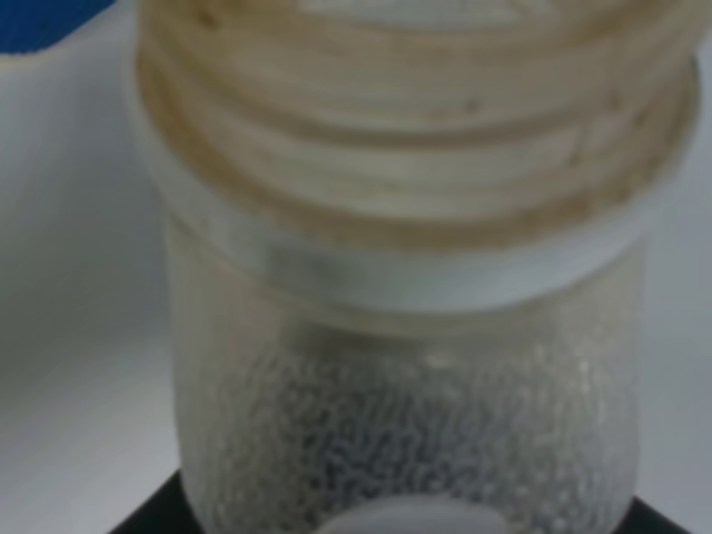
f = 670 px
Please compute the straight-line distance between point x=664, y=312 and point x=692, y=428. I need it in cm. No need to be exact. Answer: 6 centimetres
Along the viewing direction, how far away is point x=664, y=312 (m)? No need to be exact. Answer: 0.33 metres
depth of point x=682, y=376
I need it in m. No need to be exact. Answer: 0.33 metres
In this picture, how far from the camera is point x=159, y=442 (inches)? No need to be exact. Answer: 8 inches
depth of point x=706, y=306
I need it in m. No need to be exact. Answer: 0.33 metres
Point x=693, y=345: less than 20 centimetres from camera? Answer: Nope
